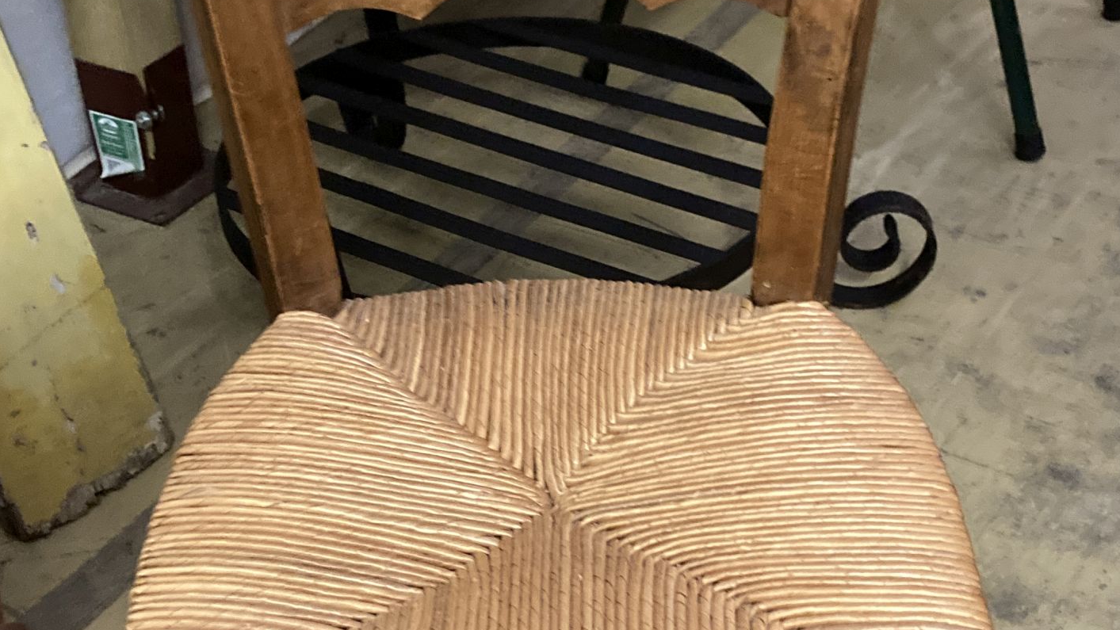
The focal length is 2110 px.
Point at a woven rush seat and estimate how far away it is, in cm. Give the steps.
Pixel: (555, 567)
Opposite edges: (143, 567), (967, 560)
Size in pixels = √((967 − 143)² + (567 − 560)²) = 824 px
Actual size ≈ 36.6 cm
Depth = focal length × actual size ÷ size in pixels = 2110 × 36.6 ÷ 824 = 93.7 cm
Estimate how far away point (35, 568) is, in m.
1.505
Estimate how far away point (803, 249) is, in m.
1.081
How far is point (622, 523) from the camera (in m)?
0.966
